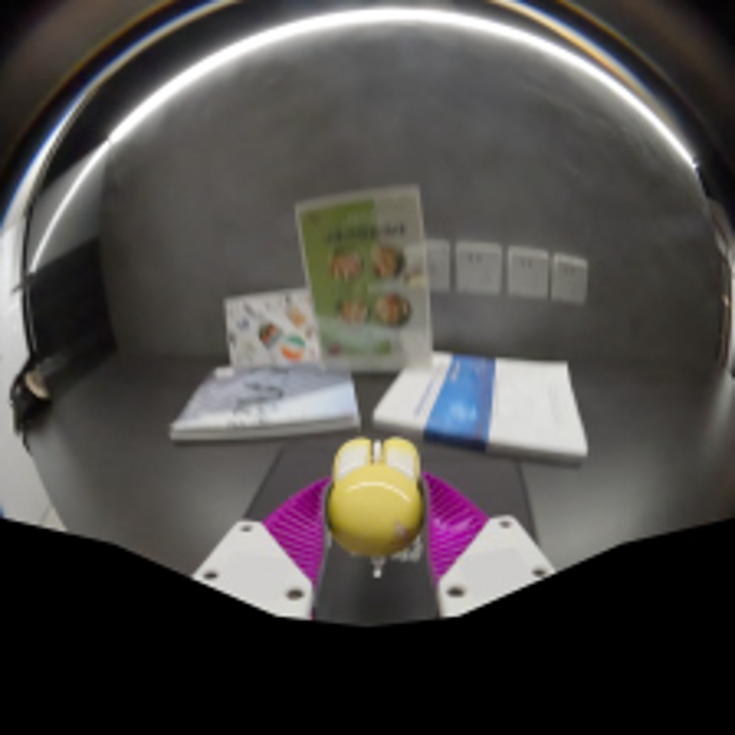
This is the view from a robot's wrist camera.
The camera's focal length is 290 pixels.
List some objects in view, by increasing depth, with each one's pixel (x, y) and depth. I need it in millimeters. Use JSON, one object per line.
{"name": "black mat", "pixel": [349, 592], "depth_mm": 181}
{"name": "white book with blue band", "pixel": [470, 401], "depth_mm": 394}
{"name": "white wall socket", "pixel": [569, 283], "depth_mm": 456}
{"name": "white wall socket", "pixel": [526, 267], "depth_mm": 467}
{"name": "white wall socket", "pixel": [477, 264], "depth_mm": 486}
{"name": "white wall socket", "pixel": [438, 251], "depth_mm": 489}

